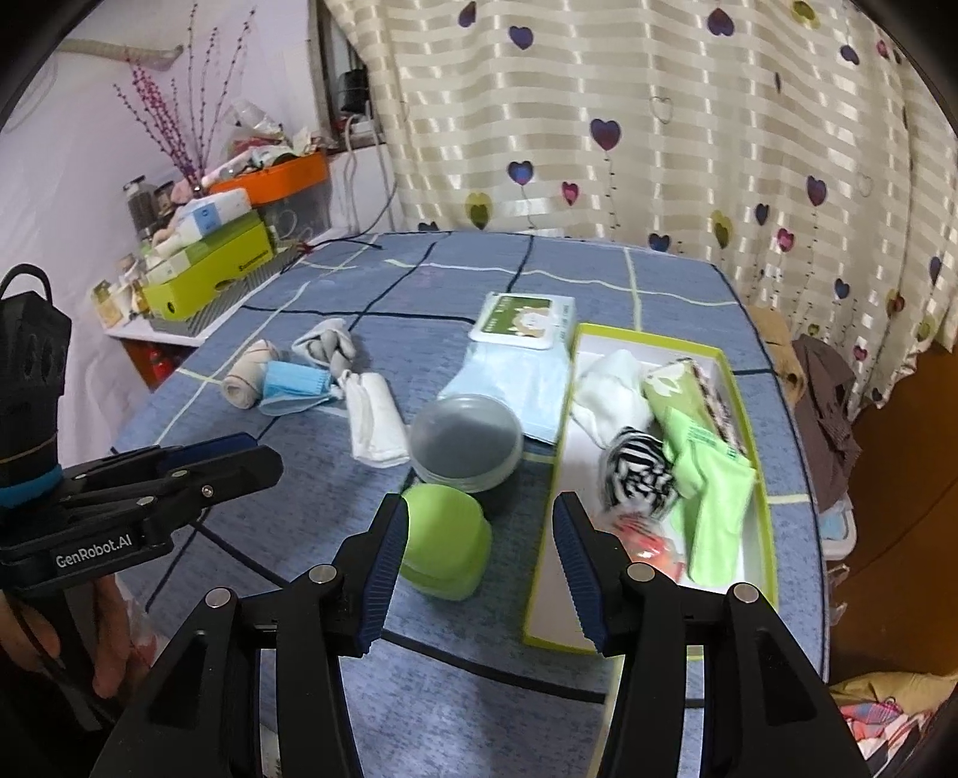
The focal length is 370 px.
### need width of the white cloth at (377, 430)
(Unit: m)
Best guess: 0.040m.

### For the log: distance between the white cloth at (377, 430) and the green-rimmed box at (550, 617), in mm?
The distance is about 183mm.

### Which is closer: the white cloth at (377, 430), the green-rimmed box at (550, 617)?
The green-rimmed box.

